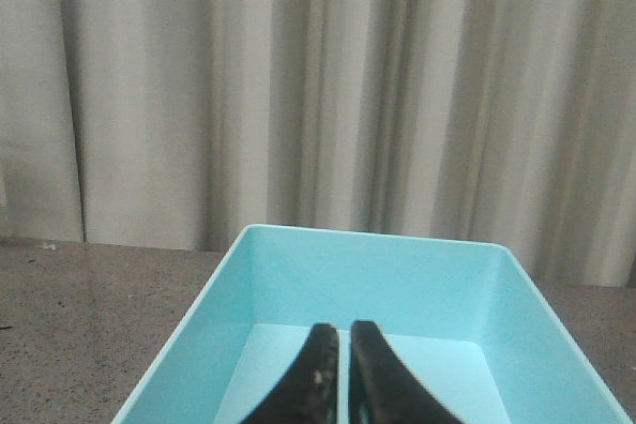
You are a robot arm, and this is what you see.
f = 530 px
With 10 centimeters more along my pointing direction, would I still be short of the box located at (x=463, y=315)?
Yes.
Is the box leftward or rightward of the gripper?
Right.
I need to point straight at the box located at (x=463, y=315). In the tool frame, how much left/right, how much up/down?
Right: 11.8 centimeters, down: 17.4 centimeters.
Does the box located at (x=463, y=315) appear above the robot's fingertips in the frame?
Yes.
